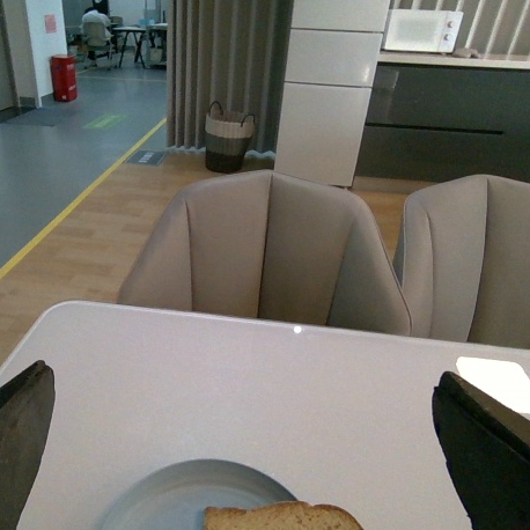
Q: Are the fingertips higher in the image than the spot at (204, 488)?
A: Yes.
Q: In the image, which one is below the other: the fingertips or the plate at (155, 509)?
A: The plate at (155, 509).
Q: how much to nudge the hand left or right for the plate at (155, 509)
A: 5 centimeters left.
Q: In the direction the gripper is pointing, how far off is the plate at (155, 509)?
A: Approx. 20 centimeters.
